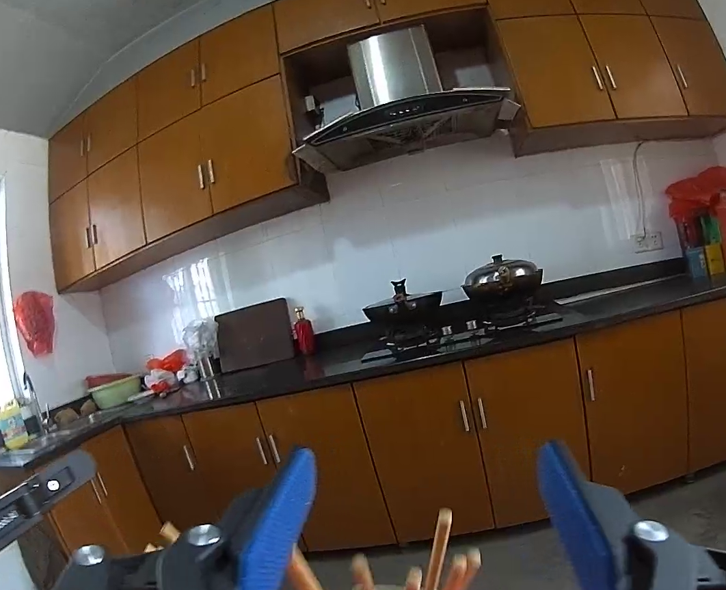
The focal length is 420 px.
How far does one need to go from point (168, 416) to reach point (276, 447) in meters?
0.506

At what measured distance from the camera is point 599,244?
1700 mm

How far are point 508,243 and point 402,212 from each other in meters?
0.496

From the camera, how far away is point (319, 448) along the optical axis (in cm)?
142.3

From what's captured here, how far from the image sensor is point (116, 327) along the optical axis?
2323 mm

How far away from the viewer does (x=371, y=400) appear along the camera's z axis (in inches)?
54.06

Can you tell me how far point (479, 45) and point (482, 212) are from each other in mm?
871

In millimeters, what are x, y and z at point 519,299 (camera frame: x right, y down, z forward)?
(573, 9, 1486)

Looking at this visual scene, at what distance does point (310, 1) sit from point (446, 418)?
184.0 cm

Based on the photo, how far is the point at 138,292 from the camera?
89.29 inches

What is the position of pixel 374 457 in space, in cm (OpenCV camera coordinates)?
(3.2, 55.9, 138.5)

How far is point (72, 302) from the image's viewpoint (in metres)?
2.106

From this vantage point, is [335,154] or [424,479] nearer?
[424,479]

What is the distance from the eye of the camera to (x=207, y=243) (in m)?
2.139

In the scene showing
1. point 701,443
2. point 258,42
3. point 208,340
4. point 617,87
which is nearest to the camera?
point 701,443

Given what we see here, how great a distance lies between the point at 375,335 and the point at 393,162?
0.806m

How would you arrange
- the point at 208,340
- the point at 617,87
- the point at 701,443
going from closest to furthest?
the point at 701,443
the point at 617,87
the point at 208,340

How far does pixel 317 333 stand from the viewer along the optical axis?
6.563 feet

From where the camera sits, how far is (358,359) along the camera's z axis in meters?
1.554

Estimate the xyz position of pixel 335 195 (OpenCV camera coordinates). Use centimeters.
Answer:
(-13.5, -47.2, 196.7)

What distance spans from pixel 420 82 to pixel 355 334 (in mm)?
1143

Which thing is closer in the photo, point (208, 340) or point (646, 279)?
point (646, 279)
